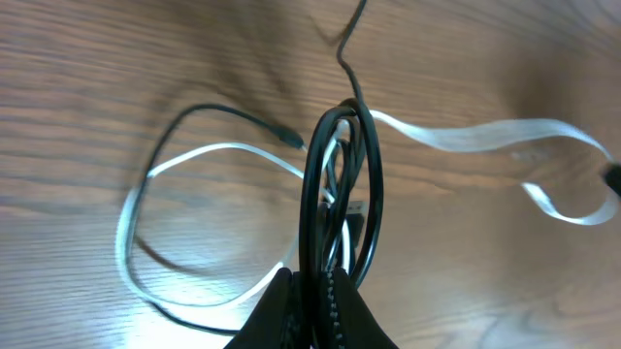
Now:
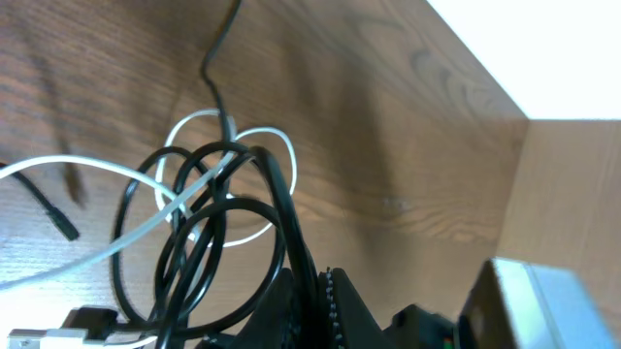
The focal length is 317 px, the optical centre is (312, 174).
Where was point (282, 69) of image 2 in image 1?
[371, 40]
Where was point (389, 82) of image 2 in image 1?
[493, 17]
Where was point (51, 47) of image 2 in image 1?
[165, 87]
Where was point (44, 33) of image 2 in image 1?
[156, 77]
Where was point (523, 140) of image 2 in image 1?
out of view
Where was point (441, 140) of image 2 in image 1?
[574, 65]
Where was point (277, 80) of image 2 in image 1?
[368, 55]
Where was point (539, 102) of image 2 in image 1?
out of view
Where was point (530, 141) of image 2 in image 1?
out of view
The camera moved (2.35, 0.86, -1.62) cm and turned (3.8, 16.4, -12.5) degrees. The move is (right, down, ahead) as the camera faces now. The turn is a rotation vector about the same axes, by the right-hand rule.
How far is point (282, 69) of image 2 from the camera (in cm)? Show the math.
Same point in image 1: (371, 40)
Lens distortion: small
Corrected for the turn = (371, 40) rotated by (-3.8, -16.4, 12.5) degrees = (304, 72)
Parallax in x = 304 - 282 = 22 px
Pixels from centre = 304 - 312 = -8 px
Depth = (focal length × move right - pixels from centre × move ahead) / parallax = (317 × 2.35 - (-8) × (-1.62)) / 22 = (744.95 - 12.96) / 22 = 731.99 / 22 = 33.3 cm
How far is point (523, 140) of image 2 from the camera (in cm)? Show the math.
Same point in image 1: out of view, so can't triangulate
Depth by eye ≈ 82.4 cm
